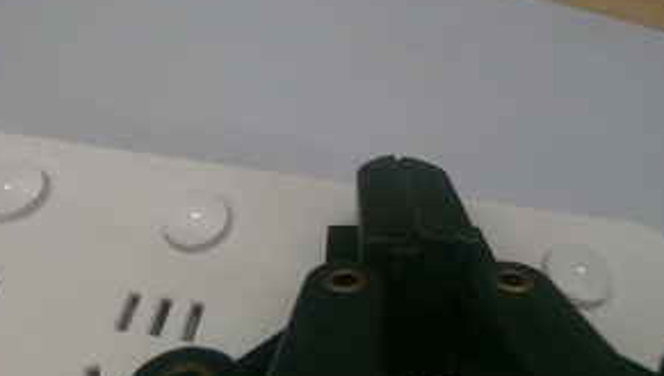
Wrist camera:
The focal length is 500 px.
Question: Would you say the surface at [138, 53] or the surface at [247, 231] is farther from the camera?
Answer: the surface at [138, 53]

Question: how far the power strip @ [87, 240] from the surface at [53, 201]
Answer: 14 mm

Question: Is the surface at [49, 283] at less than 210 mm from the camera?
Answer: yes

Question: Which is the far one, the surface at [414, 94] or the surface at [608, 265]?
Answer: the surface at [414, 94]

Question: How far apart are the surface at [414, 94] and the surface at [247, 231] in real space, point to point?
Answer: 98 mm

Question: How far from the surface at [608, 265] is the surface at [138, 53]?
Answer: 170 mm

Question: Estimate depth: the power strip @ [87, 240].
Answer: 106 mm

